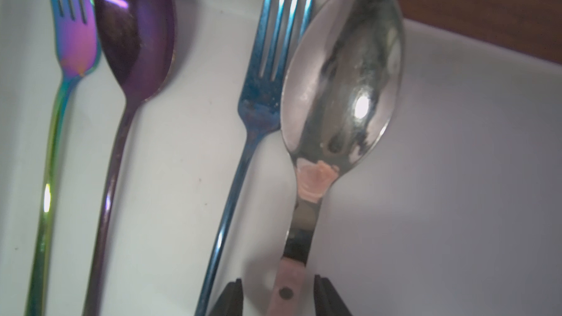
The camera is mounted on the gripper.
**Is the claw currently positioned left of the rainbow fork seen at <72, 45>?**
no

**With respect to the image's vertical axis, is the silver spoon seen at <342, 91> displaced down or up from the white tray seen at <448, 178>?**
up

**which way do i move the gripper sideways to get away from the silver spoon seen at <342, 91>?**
left

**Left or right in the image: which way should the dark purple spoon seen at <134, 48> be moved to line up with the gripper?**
right

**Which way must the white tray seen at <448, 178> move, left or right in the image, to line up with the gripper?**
left

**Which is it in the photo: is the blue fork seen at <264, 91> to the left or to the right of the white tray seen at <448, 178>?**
left

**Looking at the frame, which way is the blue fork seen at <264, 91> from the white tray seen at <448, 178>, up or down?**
up

